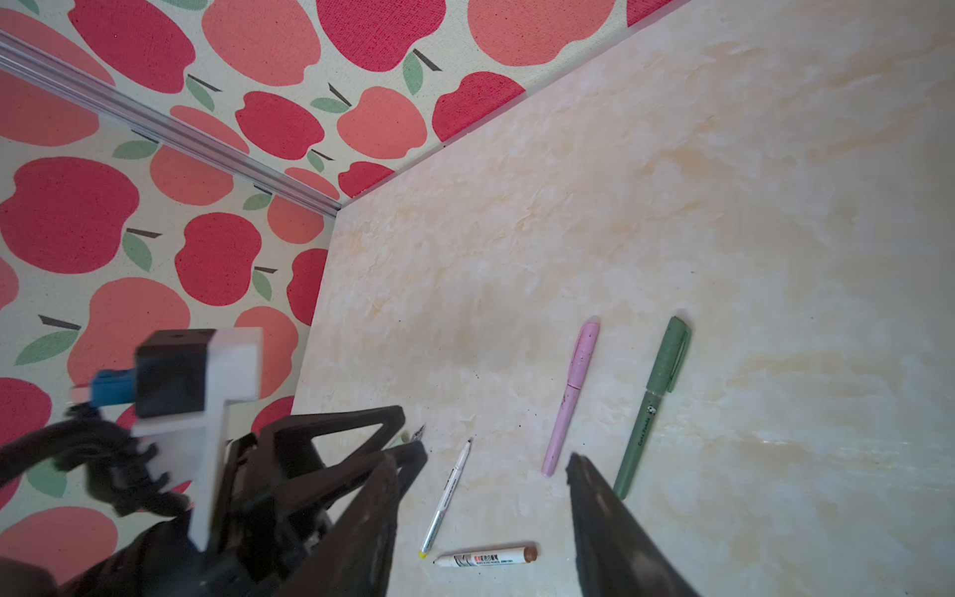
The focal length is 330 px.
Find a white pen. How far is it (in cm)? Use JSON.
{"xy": [465, 450], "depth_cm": 37.3}
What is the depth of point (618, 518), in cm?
6.9
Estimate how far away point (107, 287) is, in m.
0.570
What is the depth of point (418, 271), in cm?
53.1
